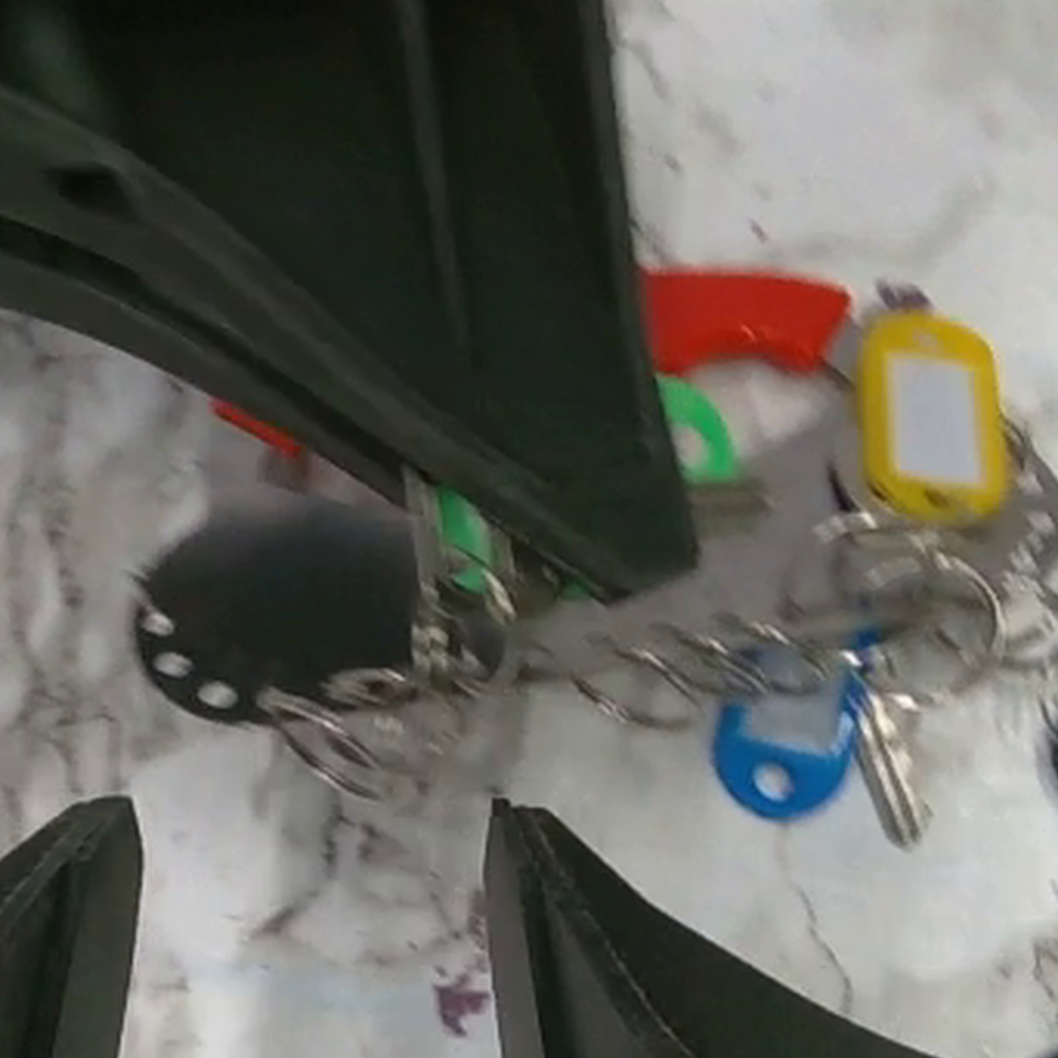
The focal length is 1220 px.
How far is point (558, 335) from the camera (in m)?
0.145
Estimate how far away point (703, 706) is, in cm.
21.1
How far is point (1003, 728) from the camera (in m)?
0.202
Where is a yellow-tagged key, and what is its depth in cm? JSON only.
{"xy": [929, 397], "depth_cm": 21.0}
